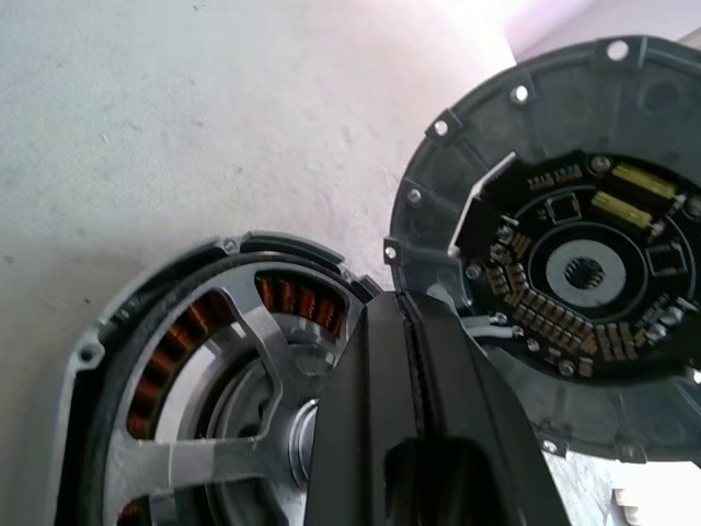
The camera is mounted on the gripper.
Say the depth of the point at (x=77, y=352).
Close to 0.085 m.
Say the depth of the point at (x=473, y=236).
Close to 0.105 m.
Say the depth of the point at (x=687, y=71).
Close to 0.076 m.
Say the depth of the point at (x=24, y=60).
Close to 0.120 m.
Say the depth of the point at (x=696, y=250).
Close to 0.082 m.
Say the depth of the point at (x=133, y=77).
Close to 0.143 m.
